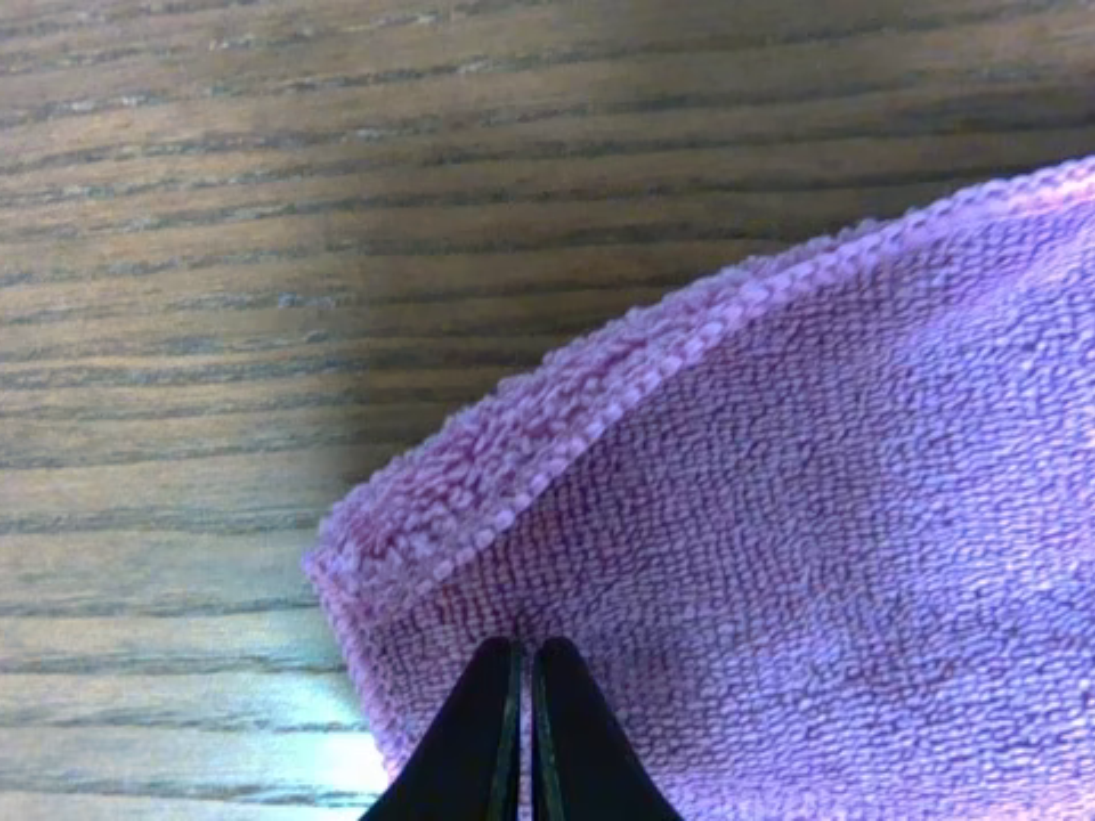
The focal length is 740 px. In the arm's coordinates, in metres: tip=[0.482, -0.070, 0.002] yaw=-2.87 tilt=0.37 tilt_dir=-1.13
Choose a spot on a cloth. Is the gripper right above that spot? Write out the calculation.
Cloth: at (881, 502)
Spot straight below the gripper: (519, 645)
Gap right in the picture ≈ 0.045 m
Gap up in the picture ≈ 0.024 m
Picture right, in the arm's axes = (cos(yaw), sin(yaw)) = (cos(-2.87), sin(-2.87)) = (-0.963, -0.268)
Picture up, in the arm's axes = (-sin(yaw), cos(yaw)) = (0.268, -0.963)
Move = gap right · picture right + gap up · picture up = 0.045 · (-0.963, -0.268) + 0.024 · (0.268, -0.963) = (-0.037, -0.035) m
New position = tip + move = (0.482, -0.070) + (-0.037, -0.035) = (0.445, -0.105) m
Distance to move = √((-0.037)² + (-0.035)²) = 0.051 m
Lined up (within 0.02 m)? 0.051 ≥ 0.02, so no
